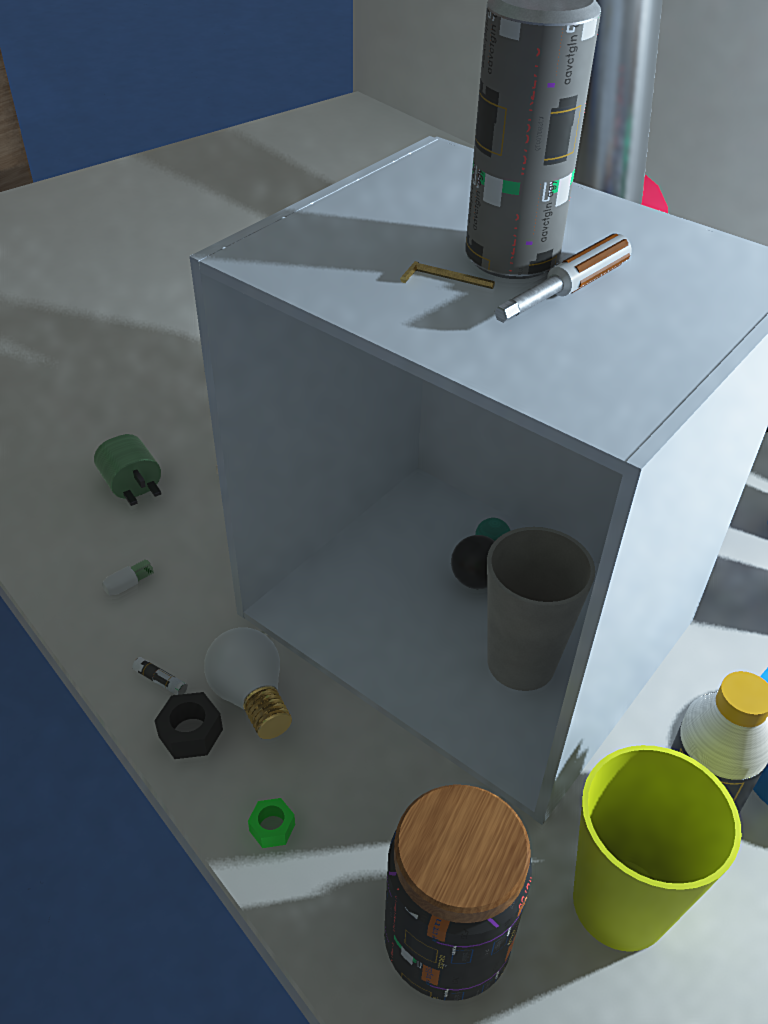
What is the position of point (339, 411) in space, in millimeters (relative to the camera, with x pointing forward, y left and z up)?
(705, 33, 75)

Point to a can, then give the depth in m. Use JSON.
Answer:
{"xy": [528, 132], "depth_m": 0.453}

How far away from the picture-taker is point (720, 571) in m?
0.778

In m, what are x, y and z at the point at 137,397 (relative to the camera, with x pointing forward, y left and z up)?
(0.933, 0.245, 0.114)

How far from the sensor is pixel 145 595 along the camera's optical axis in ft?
2.447

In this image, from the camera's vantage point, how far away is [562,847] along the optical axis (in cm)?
60.0

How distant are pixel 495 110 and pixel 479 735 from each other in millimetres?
400

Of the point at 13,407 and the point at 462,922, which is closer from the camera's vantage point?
the point at 462,922

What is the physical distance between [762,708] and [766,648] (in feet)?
0.671

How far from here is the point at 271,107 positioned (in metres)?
3.280

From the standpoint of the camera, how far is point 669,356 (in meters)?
0.462

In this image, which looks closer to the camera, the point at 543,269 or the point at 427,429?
the point at 543,269

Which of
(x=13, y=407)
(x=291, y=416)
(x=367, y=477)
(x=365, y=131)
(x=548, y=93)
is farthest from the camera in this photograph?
(x=365, y=131)

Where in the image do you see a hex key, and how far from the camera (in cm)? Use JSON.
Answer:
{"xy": [446, 274], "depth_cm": 50.9}

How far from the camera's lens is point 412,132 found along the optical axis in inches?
56.12

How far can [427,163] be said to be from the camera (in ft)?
2.029

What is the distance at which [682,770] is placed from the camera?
1.733 feet

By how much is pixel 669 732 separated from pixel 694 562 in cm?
13.1

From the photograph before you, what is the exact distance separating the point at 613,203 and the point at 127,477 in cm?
45.7
